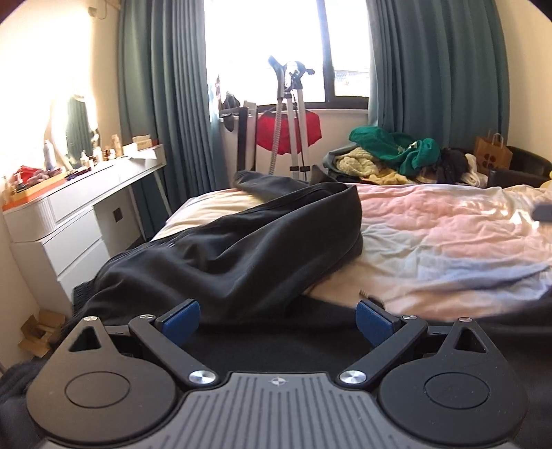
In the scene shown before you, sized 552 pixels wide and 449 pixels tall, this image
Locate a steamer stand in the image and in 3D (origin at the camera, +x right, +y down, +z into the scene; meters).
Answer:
(290, 114), at (0.063, -0.657, 1.226)

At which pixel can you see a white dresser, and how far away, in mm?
(69, 221), 827 mm

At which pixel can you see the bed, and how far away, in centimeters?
(449, 242), 43.5 centimeters

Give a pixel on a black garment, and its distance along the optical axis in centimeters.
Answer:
(262, 242), 33.9 centimeters

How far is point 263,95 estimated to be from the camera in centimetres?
170.6

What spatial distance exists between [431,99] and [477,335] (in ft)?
6.307

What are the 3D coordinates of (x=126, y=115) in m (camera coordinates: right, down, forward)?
(-1.165, -0.969, 1.564)

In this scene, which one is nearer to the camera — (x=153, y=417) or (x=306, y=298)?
(x=153, y=417)

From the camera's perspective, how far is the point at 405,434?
38 millimetres

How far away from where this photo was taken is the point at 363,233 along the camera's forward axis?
1.583 ft

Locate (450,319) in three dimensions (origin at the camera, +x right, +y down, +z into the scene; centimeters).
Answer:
(21.6, 9.7, 26.0)

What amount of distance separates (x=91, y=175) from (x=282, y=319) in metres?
1.196

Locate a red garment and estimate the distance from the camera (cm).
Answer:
(286, 131), 129.2 cm

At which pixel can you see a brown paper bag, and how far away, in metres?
(492, 154), 1.242 metres

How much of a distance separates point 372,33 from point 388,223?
4.963 ft

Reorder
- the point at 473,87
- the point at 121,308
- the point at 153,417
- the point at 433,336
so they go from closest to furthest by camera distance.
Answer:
the point at 153,417, the point at 433,336, the point at 121,308, the point at 473,87

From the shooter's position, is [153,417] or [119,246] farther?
[119,246]

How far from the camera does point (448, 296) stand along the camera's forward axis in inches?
11.64

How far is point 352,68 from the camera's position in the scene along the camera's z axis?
1514mm

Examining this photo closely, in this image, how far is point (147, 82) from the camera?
147.6 cm

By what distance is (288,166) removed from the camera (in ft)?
4.656

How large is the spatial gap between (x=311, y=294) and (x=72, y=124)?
1.665 metres

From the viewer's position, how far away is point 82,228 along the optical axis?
904 millimetres
